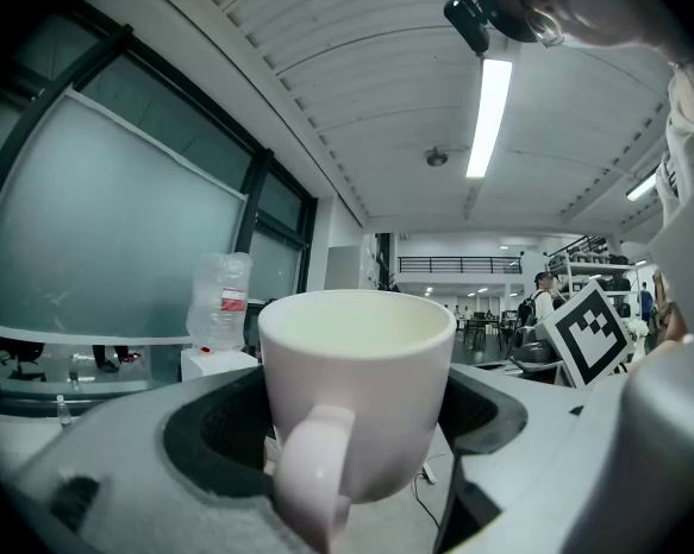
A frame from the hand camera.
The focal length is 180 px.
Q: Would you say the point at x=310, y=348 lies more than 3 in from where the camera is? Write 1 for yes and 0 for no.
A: 0
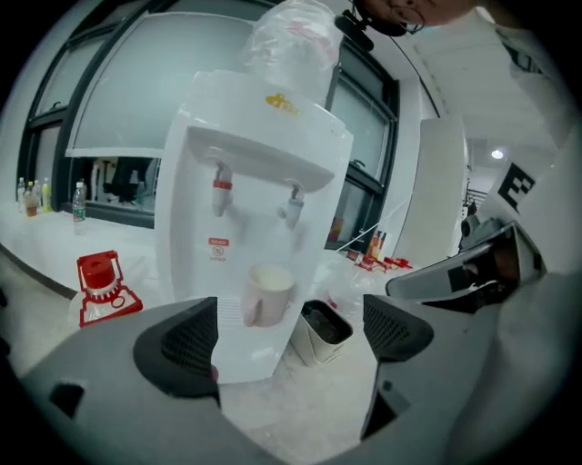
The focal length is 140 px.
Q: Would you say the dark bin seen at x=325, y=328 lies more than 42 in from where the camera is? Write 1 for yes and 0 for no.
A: 0
